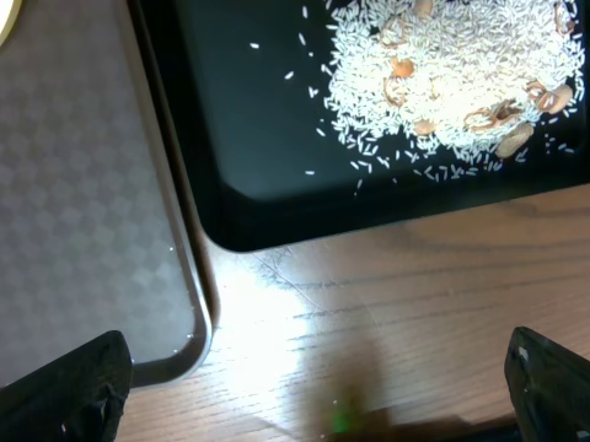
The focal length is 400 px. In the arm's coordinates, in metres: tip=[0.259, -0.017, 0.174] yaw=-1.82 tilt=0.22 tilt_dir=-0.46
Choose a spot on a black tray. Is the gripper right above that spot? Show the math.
Black tray: at (241, 117)
Spot straight below the gripper: (298, 215)
Gap right in the image ≈ -0.037 m
Gap up in the image ≈ 0.065 m
Image right, in the arm's axes = (cos(yaw), sin(yaw)) = (cos(-1.82), sin(-1.82)) = (-0.247, -0.969)
Image up, in the arm's axes = (-sin(yaw), cos(yaw)) = (0.969, -0.247)
Move = gap right · image right + gap up · image up = -0.037 · (-0.247, -0.969) + 0.065 · (0.969, -0.247) = (0.072, 0.020) m
New position = tip + move = (0.259, -0.017) + (0.072, 0.020) = (0.331, 0.003) m
Length of the move = √(0.072² + 0.020²) = 0.075 m
Lined up (within 0.02 m)? 0.075 ≥ 0.02, so no
